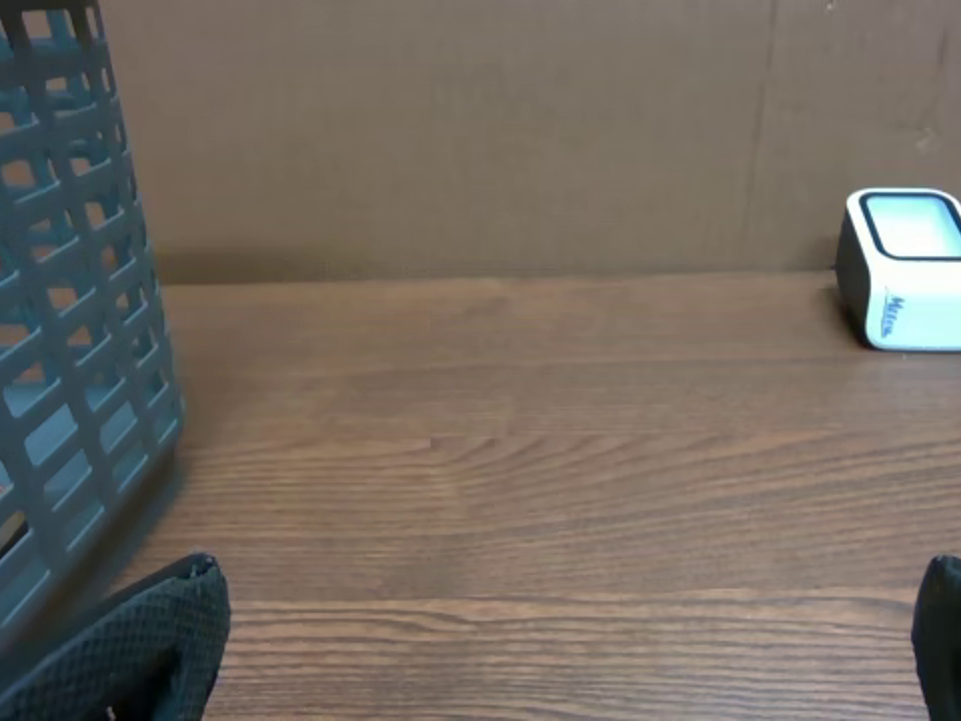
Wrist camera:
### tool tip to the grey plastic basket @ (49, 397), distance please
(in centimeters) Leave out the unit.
28.0

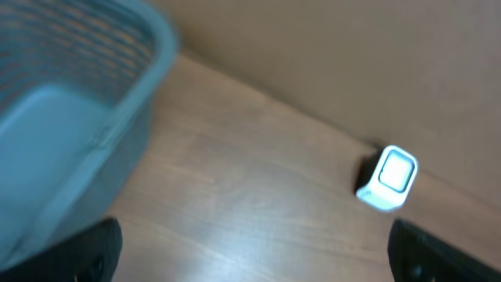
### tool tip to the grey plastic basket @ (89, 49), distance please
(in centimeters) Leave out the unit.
38.9

